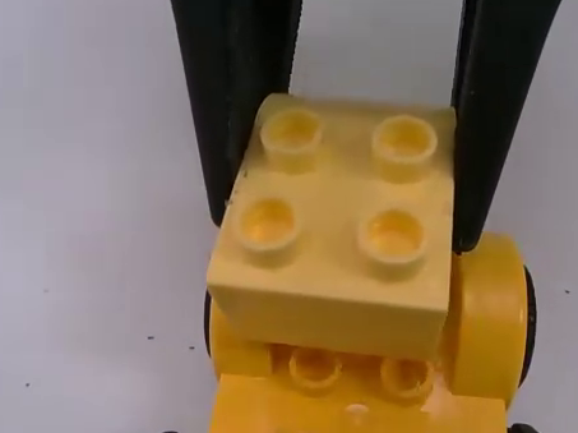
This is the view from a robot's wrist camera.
How much is the width of the pale yellow block at (x=331, y=259) in centimeters? Leave out the unit.
Answer:
3.2
